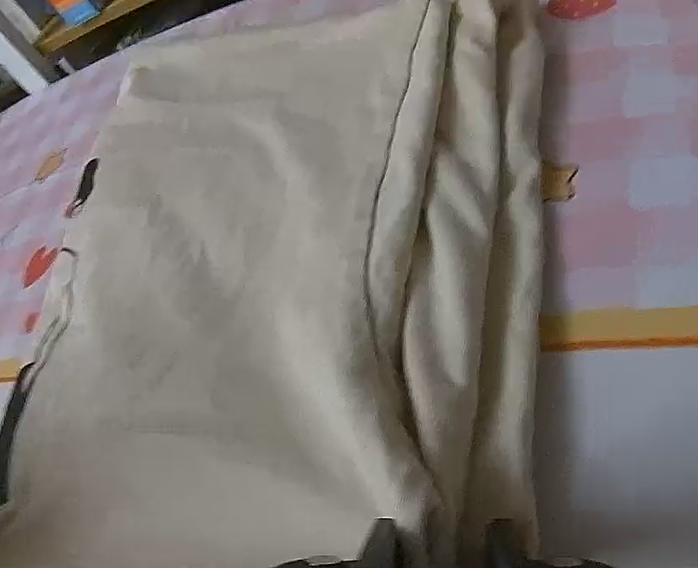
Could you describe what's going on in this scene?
A folded beige cloth, possibly a garment, lies on a surface covered with a pink and white checked pattern decorated with strawberries. The dark tips of a gripper show at the bottom edge, close to the folds of the cloth. Part of a wooden shelf with a blue and orange item is visible in the top left corner.
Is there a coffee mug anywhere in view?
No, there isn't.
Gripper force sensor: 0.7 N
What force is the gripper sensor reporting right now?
The gripper force sensor reads 0.7 N.
Find the depth of the cream garment located at column 240, row 295.
Roughly 242 millimetres
The spot at pixel column 475, row 491 vs the spot at pixel column 10, row 302: is the first one farther from the camera? Write 1 for yes and 0 for no.
0
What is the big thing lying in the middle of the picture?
A folded piece of beige fabric
